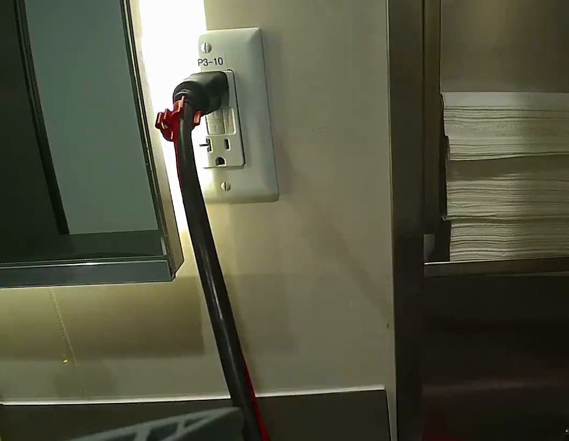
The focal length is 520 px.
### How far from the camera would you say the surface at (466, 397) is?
Around 47.3 cm.

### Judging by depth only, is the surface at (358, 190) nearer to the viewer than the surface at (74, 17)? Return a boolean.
False

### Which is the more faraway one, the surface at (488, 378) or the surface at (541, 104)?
the surface at (488, 378)

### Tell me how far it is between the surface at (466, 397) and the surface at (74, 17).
About 44.4 cm, straight-line.

